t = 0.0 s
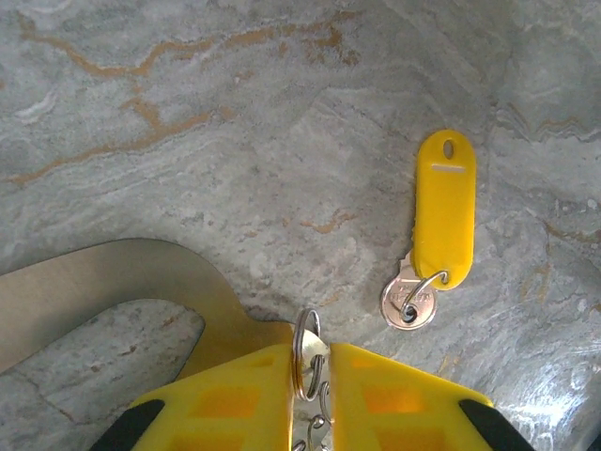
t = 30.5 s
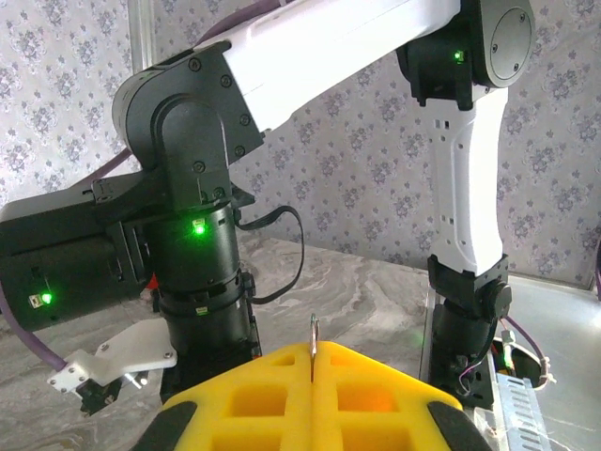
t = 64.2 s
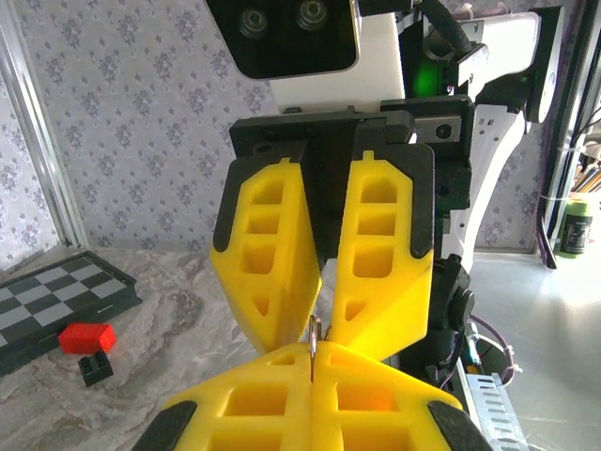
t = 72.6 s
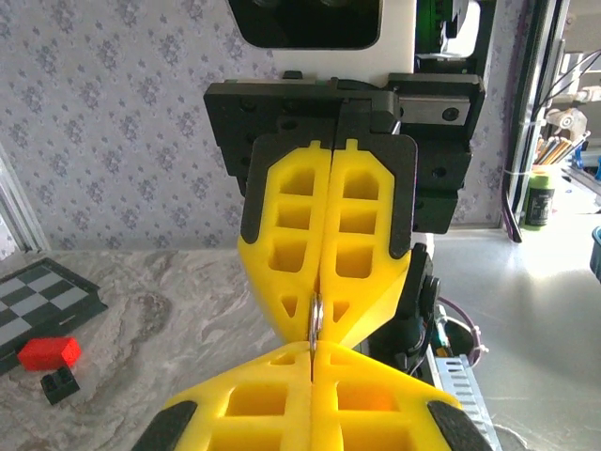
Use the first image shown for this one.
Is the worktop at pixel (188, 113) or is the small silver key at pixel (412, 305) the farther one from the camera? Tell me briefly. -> The small silver key is more distant.
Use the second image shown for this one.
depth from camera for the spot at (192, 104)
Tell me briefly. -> Estimated at 181 millimeters.
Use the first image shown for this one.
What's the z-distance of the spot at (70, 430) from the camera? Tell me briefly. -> 83 millimeters, roughly.
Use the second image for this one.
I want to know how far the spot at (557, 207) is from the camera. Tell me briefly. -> 683 millimeters or so.
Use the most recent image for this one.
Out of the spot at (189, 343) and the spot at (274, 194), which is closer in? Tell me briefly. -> It looks like the spot at (274, 194) is nearer.
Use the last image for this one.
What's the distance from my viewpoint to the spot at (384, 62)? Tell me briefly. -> I'd estimate 129 millimeters.
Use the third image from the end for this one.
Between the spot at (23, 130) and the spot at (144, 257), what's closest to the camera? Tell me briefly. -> That would be the spot at (144, 257).
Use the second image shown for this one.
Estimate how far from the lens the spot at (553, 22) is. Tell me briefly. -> The depth is 607 millimeters.
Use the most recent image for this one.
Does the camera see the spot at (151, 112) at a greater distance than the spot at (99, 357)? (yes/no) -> yes
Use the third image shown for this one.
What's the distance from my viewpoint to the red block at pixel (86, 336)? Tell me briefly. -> Close to 489 millimeters.
